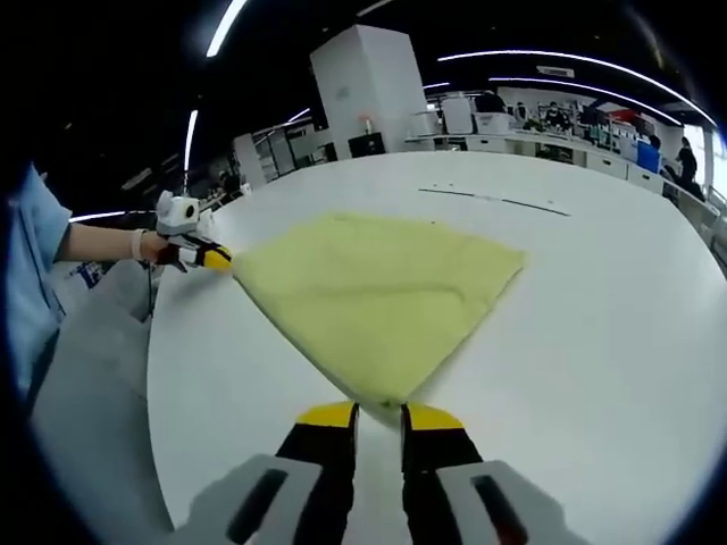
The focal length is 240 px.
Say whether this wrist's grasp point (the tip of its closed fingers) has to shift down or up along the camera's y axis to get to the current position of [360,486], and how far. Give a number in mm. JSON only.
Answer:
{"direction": "down", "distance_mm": 46}

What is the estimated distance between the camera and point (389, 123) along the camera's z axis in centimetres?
224.2

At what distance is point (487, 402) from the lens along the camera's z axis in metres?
0.12

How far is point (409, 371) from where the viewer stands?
0.468 feet

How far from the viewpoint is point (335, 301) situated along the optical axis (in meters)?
0.22

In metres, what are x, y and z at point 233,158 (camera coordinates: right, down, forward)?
(-3.389, -3.167, 4.318)

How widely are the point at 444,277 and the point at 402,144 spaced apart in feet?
9.39

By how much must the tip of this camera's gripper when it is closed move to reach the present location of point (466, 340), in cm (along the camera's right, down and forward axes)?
(5.1, -2.1, 2.8)

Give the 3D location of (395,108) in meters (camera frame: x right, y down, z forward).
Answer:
(0.234, -2.152, 2.213)

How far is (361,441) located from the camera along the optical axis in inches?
4.55

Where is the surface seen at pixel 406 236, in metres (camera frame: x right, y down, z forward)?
(0.037, -0.066, 0.286)

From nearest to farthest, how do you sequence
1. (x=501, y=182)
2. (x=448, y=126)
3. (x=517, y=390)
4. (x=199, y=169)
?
(x=517, y=390) < (x=501, y=182) < (x=448, y=126) < (x=199, y=169)

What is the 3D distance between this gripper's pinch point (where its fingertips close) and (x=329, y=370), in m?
0.05

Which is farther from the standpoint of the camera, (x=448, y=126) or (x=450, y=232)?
(x=448, y=126)

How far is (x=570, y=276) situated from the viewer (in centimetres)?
17.6

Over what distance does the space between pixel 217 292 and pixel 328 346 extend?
0.24 metres

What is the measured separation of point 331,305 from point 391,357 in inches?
3.28

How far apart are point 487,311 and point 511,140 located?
2.40m

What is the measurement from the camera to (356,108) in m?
2.26

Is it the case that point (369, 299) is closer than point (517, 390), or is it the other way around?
point (517, 390)

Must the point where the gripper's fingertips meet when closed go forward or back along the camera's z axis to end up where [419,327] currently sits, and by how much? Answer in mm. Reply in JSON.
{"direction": "forward", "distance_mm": 41}

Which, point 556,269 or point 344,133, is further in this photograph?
point 344,133

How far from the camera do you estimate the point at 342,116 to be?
8.055 ft

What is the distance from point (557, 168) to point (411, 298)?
2.401 feet

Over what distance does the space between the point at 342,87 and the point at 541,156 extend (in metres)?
3.55

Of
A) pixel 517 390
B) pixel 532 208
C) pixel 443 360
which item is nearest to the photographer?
pixel 517 390

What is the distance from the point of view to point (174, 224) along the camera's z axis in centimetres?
28.7
